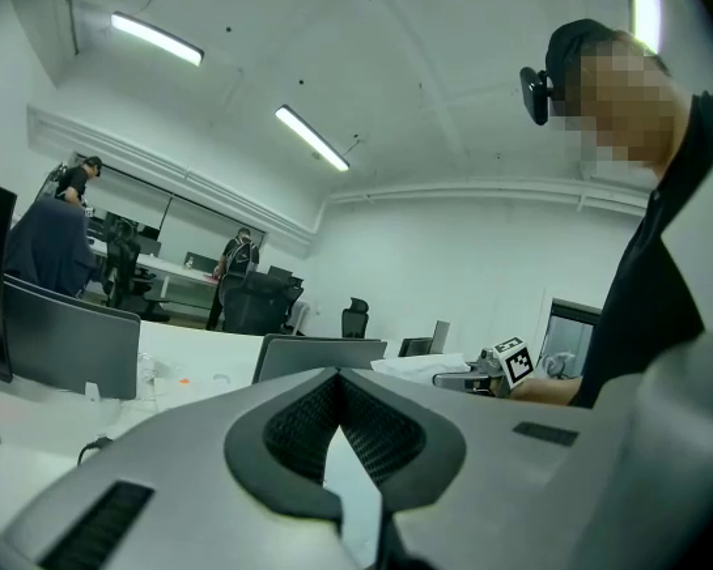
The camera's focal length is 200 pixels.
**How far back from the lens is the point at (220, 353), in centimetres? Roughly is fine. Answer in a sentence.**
The estimated depth of the point at (220, 353) from the camera is 82 cm.

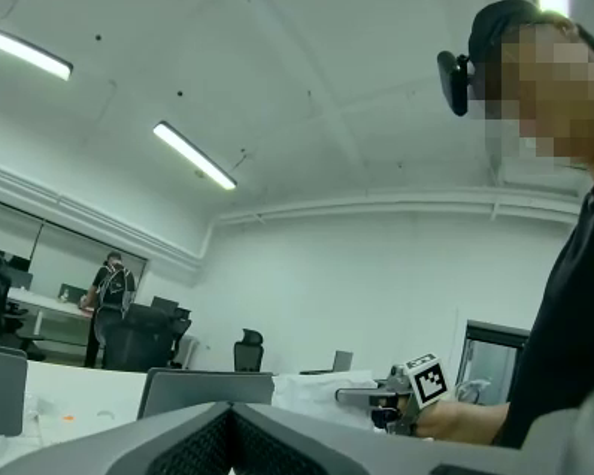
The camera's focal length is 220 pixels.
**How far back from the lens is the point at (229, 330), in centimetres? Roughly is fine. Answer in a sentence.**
The estimated depth of the point at (229, 330) from the camera is 313 cm.

